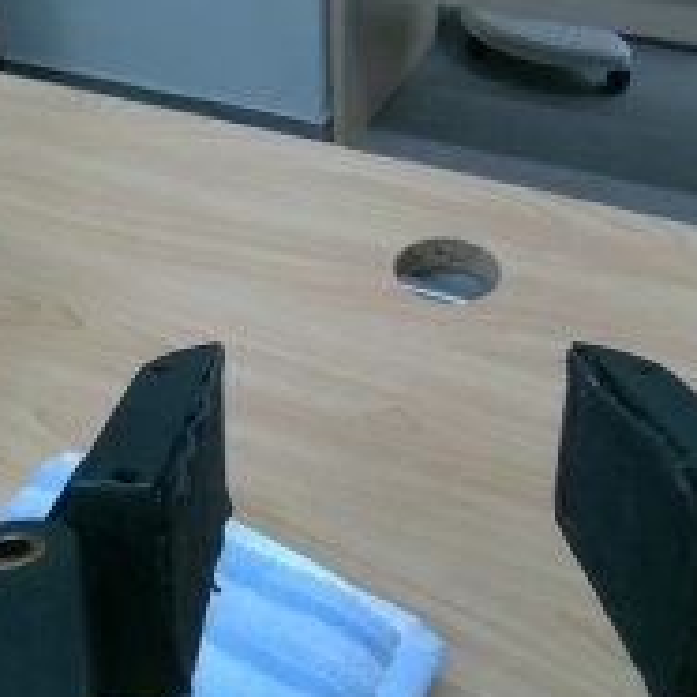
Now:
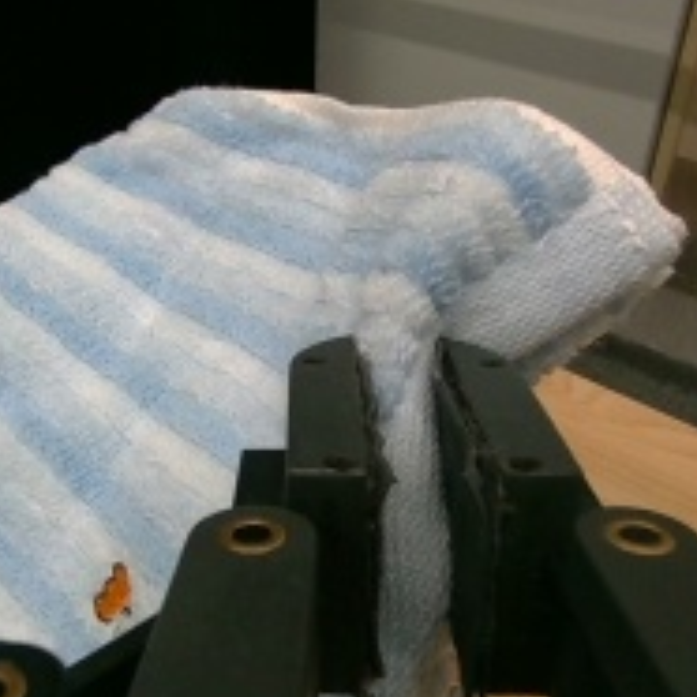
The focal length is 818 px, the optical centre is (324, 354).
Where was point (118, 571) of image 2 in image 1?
out of view
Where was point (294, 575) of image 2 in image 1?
on the gripper
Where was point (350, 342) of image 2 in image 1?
moved
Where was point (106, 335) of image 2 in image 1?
out of view
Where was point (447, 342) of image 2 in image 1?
moved
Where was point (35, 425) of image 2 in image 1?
out of view
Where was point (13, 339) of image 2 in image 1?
out of view
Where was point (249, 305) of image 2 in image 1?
out of view
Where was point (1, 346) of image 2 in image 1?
out of view
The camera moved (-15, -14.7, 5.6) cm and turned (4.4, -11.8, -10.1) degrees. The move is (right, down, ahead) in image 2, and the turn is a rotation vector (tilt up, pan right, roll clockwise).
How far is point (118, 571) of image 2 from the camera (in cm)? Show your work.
Match in image 1: out of view, so can't triangulate
Estimated depth ≈ 11.6 cm
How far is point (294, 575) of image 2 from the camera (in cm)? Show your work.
Match in image 1: it moves with the camera, so can't triangulate
Estimated depth ≈ 6.5 cm
